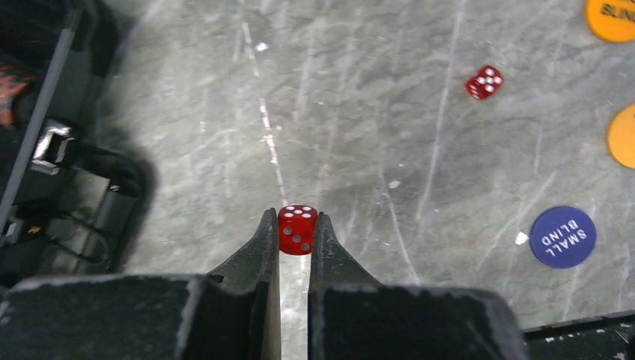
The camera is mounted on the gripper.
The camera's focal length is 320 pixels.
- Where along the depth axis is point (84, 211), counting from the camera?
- 0.253 metres
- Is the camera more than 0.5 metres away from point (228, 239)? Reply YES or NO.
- NO
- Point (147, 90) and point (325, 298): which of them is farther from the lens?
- Point (147, 90)
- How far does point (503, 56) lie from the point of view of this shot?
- 0.234 metres
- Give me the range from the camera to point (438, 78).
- 0.237 metres
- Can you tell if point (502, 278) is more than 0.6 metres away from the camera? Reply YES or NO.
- NO
